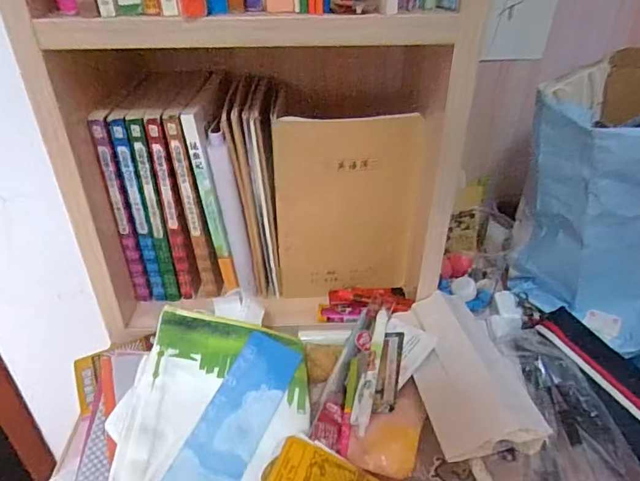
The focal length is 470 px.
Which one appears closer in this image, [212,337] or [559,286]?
[212,337]

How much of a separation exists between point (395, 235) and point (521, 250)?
0.139 meters

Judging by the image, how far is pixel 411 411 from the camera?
0.384 m

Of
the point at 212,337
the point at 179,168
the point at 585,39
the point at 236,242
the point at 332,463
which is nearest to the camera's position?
the point at 332,463

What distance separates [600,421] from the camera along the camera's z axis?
368mm

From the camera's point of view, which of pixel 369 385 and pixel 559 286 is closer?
pixel 369 385

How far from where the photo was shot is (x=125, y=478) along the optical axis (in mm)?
317

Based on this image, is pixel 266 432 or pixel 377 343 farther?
pixel 377 343

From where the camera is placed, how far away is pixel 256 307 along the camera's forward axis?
42.9 centimetres

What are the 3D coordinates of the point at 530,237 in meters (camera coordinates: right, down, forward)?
(0.223, -0.004, 0.501)

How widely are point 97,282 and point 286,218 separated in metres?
0.190

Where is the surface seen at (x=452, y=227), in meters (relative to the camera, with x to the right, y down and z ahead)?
(0.164, -0.016, 0.586)

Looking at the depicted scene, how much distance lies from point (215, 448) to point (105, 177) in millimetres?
258

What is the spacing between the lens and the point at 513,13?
0.507 meters

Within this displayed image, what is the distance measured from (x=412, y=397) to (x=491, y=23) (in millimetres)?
403

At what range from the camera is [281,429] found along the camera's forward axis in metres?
0.369

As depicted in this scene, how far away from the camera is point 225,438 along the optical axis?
354 mm

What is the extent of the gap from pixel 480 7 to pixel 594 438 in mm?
338

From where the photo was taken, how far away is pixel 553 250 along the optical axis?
0.472 meters

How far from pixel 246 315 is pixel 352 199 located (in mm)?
153

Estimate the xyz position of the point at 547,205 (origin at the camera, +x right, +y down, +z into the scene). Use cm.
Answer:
(21.3, -3.3, 44.3)

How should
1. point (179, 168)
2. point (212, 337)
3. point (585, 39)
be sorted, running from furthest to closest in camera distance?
point (585, 39)
point (179, 168)
point (212, 337)

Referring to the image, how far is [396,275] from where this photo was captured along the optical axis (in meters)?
0.538
